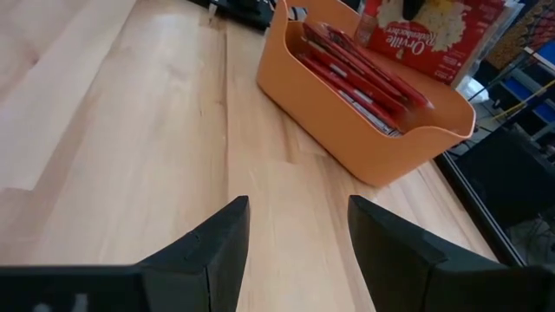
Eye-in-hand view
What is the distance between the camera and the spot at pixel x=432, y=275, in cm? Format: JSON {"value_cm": 5.8}
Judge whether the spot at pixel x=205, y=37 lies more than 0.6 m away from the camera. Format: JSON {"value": false}
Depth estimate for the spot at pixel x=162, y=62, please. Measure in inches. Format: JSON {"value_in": 13.5}
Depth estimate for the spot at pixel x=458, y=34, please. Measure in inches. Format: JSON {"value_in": 14.1}
